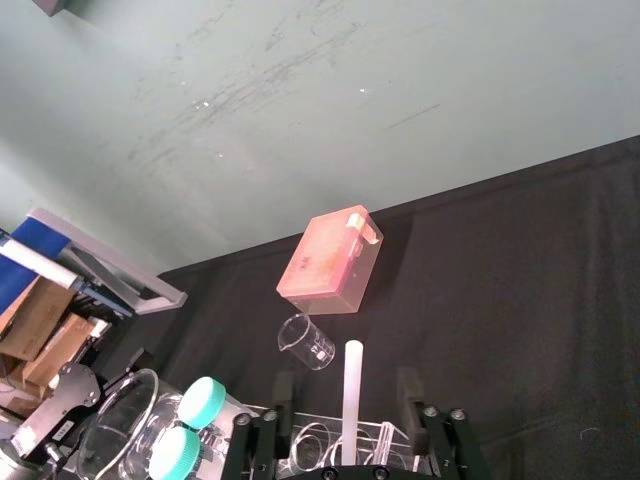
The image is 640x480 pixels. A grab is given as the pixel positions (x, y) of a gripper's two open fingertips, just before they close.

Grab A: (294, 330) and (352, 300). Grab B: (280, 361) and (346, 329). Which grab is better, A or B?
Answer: B

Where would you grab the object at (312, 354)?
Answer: [[290, 371], [330, 321]]

